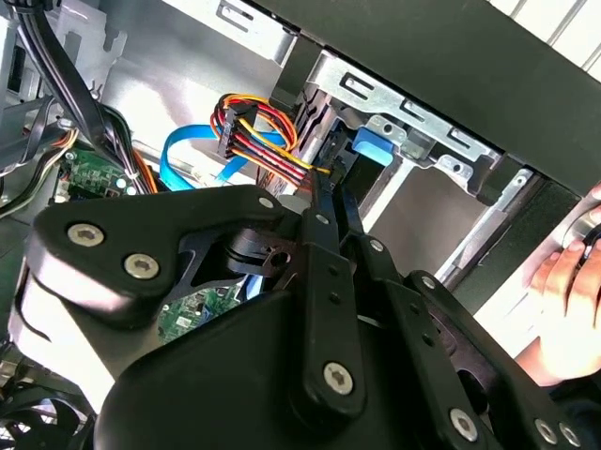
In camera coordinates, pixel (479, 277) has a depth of sixteen centimetres.
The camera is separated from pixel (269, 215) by eleven centimetres.
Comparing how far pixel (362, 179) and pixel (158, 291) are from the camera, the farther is pixel (362, 179).
